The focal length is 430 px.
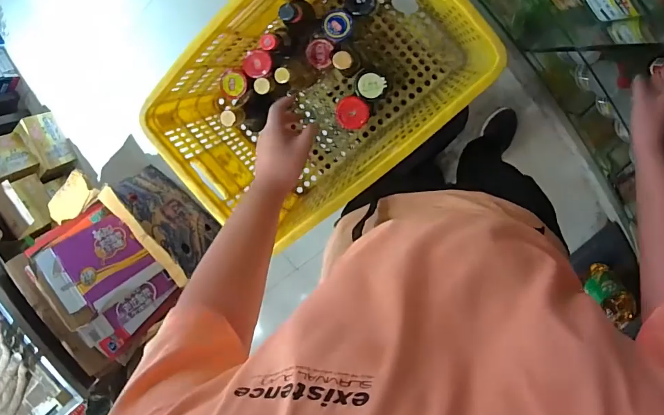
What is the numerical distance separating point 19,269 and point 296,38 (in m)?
1.185

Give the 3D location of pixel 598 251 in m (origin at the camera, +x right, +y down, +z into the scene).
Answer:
(1.004, 0.173, 1.372)

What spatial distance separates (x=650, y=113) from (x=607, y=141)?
35.67 inches

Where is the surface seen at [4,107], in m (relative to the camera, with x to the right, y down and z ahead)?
(-1.764, -0.524, 1.751)

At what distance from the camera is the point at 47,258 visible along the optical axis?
111.2 cm

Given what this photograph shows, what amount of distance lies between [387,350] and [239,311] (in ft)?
0.855

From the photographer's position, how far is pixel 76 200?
1.362m

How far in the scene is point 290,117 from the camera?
63.9 centimetres

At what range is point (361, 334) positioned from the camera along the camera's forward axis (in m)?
0.298

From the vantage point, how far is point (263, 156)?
611 millimetres

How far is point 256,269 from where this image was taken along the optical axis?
1.730ft

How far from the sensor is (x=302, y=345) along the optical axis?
29.0 centimetres

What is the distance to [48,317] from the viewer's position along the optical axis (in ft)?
3.659

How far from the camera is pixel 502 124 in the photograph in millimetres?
1407

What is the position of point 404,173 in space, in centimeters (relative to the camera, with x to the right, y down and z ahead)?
(16.6, -7.6, 96.9)

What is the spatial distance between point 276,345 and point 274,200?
276 mm
